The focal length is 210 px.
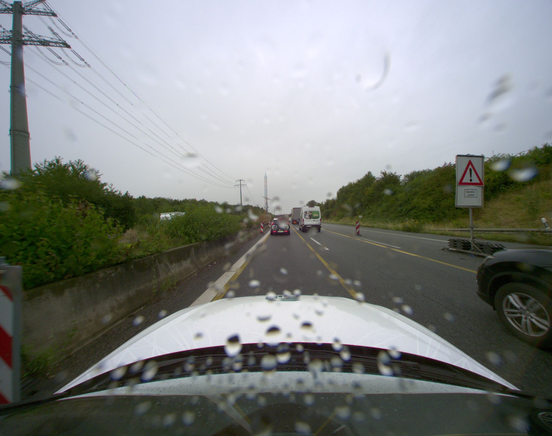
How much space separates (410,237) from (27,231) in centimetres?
1713

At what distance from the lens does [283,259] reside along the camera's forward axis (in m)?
7.64

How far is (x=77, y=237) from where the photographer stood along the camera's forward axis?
2981 mm

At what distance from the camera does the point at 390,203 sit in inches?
1301

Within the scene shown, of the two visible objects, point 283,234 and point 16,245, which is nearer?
point 16,245

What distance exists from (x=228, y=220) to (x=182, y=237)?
3.33m

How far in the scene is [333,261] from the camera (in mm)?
7141

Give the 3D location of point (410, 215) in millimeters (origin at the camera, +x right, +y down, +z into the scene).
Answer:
(16741, -185, 26574)

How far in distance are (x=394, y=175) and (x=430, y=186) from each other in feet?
49.1

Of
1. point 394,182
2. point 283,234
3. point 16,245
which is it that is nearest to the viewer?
point 16,245

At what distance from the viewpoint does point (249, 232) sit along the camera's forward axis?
15.0 m

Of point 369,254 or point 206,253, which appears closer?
point 206,253

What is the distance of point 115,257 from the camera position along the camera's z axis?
3.31m

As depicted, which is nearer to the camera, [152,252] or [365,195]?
[152,252]

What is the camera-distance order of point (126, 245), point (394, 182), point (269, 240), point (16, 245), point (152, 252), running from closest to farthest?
point (16, 245), point (126, 245), point (152, 252), point (269, 240), point (394, 182)

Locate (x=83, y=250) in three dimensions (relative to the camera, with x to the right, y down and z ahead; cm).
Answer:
(-253, 42, 266)

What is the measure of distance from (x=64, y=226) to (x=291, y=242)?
1081 cm

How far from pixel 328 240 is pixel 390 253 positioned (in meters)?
5.61

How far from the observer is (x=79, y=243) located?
112 inches

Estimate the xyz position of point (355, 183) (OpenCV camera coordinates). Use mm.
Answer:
(21163, -9247, 57715)

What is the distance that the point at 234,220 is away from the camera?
1035 cm

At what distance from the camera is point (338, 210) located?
223ft

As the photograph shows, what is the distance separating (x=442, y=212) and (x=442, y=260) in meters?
19.1
